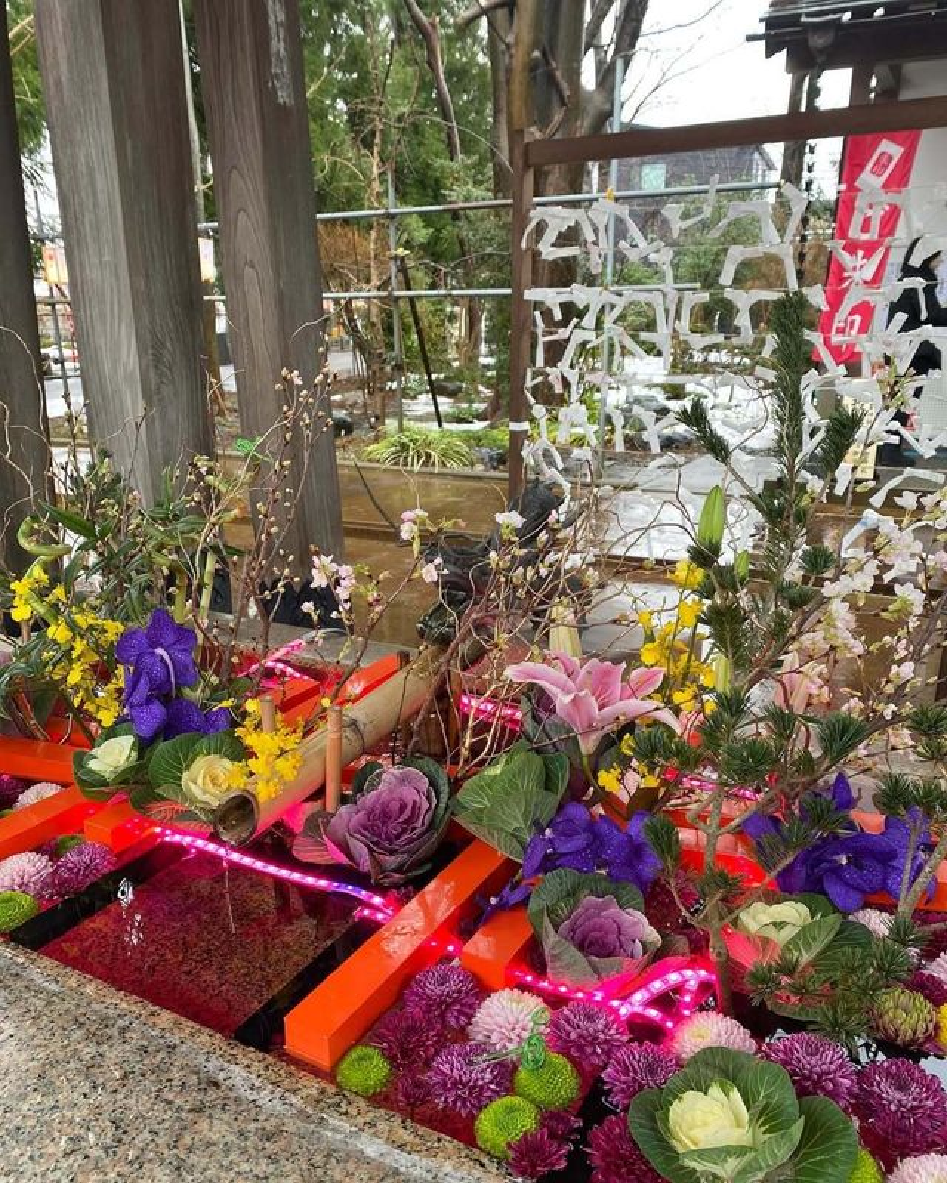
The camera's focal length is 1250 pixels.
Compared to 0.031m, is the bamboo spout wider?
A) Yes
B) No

A

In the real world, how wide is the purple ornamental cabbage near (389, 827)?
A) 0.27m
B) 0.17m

B

